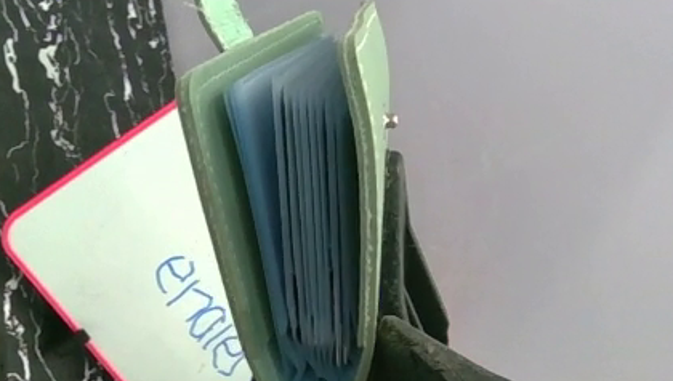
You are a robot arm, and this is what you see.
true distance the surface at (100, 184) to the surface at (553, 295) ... 47.7 centimetres
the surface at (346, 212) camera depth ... 13.2 centimetres
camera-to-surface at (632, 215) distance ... 74.0 centimetres
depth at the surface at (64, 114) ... 66.2 centimetres
